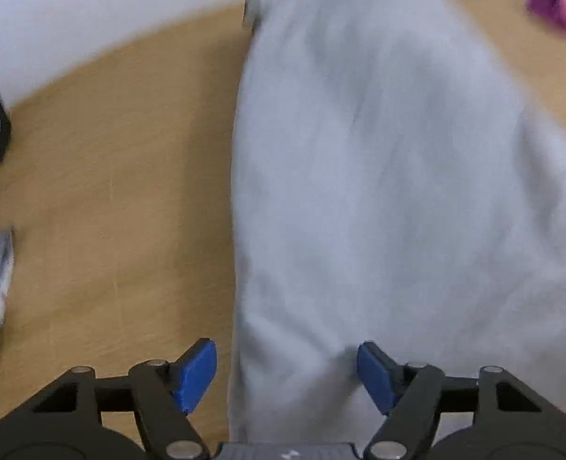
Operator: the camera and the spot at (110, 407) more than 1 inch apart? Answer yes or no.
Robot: yes
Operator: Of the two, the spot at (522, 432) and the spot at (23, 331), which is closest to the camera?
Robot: the spot at (522, 432)
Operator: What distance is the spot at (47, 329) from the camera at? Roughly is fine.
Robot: 8 inches
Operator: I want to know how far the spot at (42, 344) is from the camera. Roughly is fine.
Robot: 8 inches
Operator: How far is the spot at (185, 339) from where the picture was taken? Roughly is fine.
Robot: 8 inches
